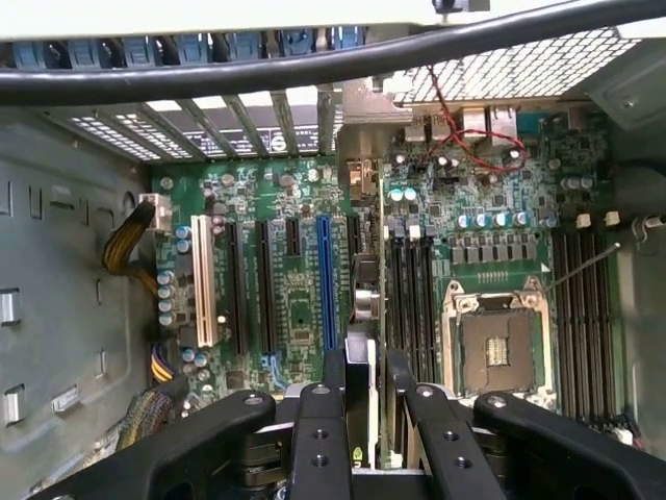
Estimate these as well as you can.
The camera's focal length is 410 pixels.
**Let me know the depth of the motherboard located at (x=297, y=314). (in centimeters) Tell me briefly.**
28.1 cm, roughly.

**Can you measure the point at (x=205, y=215) to the motherboard located at (x=297, y=314)? (in centimeters) Answer in a sentence.**
They're about 9.0 cm apart.

**In this picture, how far from the camera is the point at (x=351, y=242)? (in centimeters) Tell me briefly.**
Estimated at 27.2 cm.

**distance from camera to the point at (x=205, y=215)? (in centimeters) Answer in a sentence.**
I'd estimate 26.7 cm.

**How much farther away does the point at (x=553, y=320) sit than the point at (x=91, y=249)? (in centimeters) Tell me briefly.**
6.7 cm.

